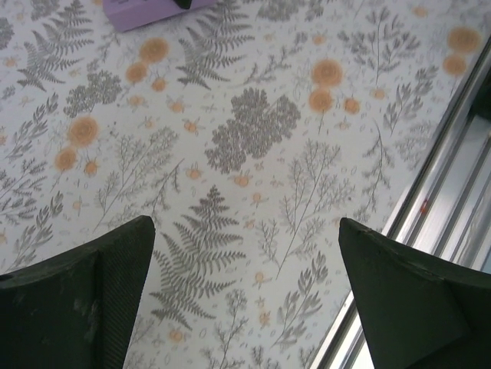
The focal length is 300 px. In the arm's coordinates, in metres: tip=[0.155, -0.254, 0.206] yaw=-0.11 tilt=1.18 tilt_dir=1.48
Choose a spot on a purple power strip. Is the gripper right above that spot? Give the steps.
Purple power strip: at (126, 14)
Spot straight below the gripper: (258, 255)
Offset right in the image ≈ -0.169 m
Offset up in the image ≈ 0.308 m
Image right, in the arm's axes = (cos(yaw), sin(yaw)) = (cos(-0.11), sin(-0.11)) = (0.994, -0.110)
Image up, in the arm's axes = (-sin(yaw), cos(yaw)) = (0.110, 0.994)
Move = offset right × image right + offset up × image up = -0.169 × (0.994, -0.110) + 0.308 × (0.110, 0.994) = (-0.134, 0.325) m
Target = tip + move = (0.155, -0.254) + (-0.134, 0.325) = (0.021, 0.071) m
Distance to move = √((-0.134)² + 0.325²) = 0.352 m
Lined up (within 0.02 m)? 0.352 ≥ 0.02, so no
